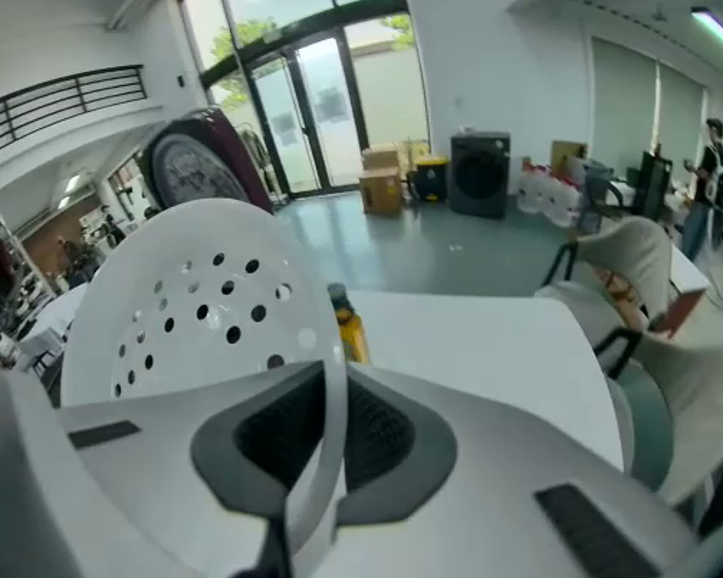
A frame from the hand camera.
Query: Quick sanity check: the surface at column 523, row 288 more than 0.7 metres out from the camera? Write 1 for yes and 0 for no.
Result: 1
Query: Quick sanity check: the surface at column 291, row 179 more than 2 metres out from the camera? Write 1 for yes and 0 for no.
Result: 1
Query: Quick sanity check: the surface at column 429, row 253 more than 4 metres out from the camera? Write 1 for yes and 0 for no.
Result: 0
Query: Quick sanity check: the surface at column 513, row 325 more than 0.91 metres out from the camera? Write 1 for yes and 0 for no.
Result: 0
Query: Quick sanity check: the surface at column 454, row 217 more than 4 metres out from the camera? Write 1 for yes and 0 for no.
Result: 0
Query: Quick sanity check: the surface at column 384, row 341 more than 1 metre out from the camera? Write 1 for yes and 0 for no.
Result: 0
